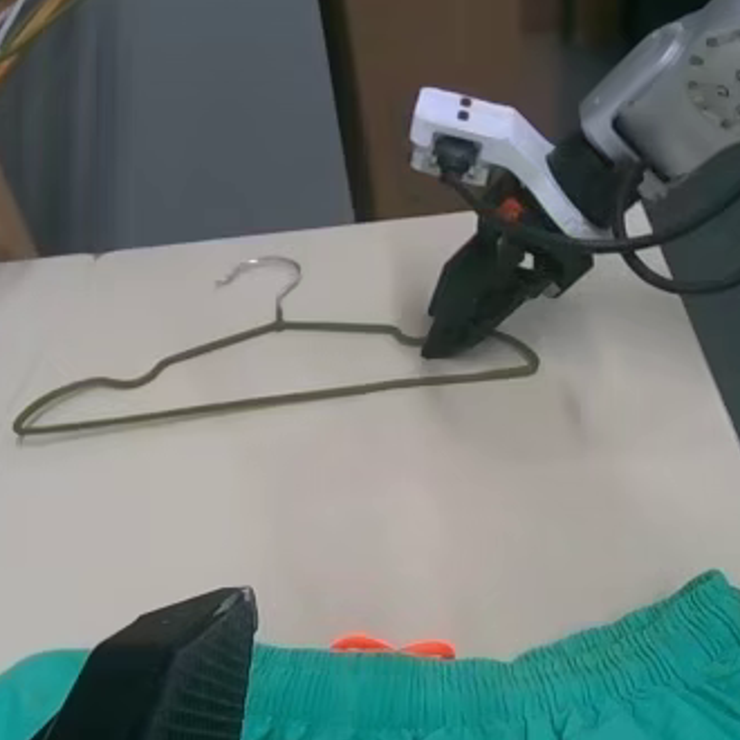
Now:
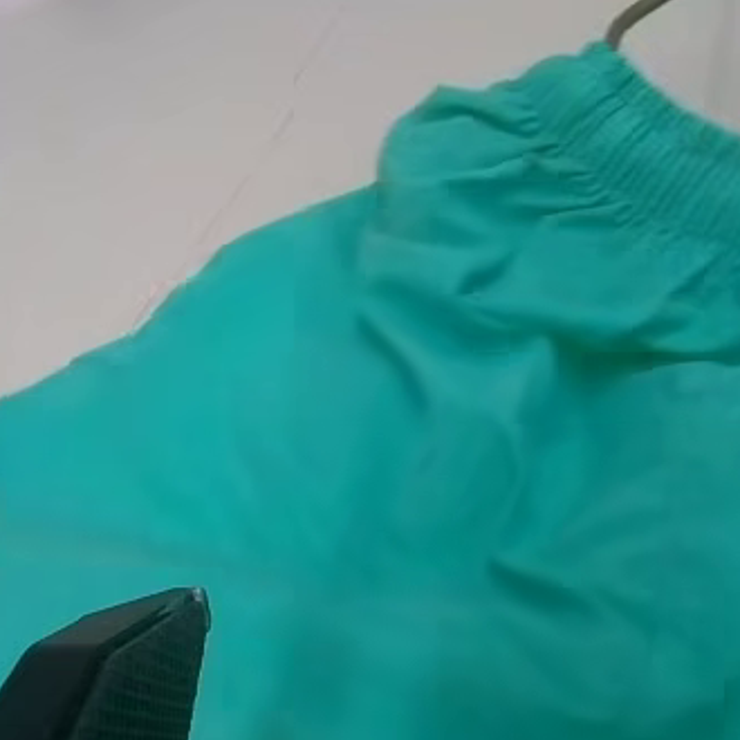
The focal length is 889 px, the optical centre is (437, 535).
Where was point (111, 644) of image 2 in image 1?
on the gripper
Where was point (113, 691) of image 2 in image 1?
on the gripper
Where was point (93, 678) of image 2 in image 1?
on the gripper
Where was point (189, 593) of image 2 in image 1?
on the gripper
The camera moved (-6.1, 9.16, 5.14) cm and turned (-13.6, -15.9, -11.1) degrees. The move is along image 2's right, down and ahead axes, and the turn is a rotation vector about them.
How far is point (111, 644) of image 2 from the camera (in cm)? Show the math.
In image 1: it moves with the camera, so can't triangulate
Depth ≈ 7.9 cm
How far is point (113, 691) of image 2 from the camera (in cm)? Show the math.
In image 1: it moves with the camera, so can't triangulate
Depth ≈ 7.6 cm
